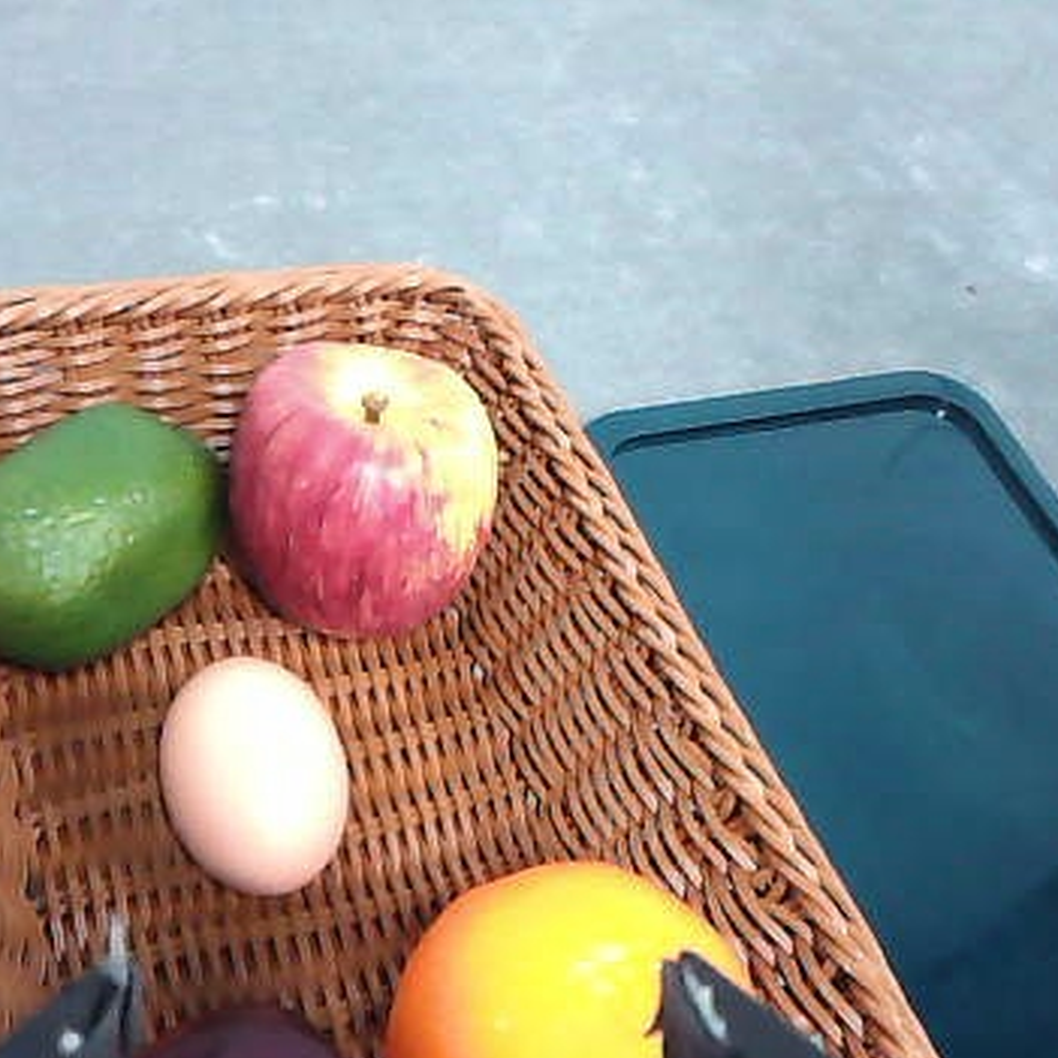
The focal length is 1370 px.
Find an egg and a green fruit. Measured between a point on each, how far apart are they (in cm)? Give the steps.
Egg: at (248, 746), depth: about 31.3 cm
Green fruit: at (82, 535), depth: about 32.8 cm
Gap in the image plane: about 6.5 cm
Depth gap = 32.8 - 31.3 = 1.5 cm
Straight-line distance = sqrt(gap in the image plane^2 + depth gap^2) = sqrt(6.5^2 + 1.5^2) = 6.7 cm
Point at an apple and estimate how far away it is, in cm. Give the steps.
Position in the image: (363, 444)
Edges: (352, 635), (373, 346)
Size in the image = sqrt((373 - 352)^2 + (635 - 346)^2) = 290 px
Actual size: about 7.6 cm
Distance from the camera = focal length * actual size / size in the image = 1370 * 7.6 / 290 = 35.9 cm
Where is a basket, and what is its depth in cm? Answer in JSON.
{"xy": [559, 718], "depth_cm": 35.8}
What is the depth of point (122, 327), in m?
0.38
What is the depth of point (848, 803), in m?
0.39
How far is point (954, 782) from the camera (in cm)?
39.8
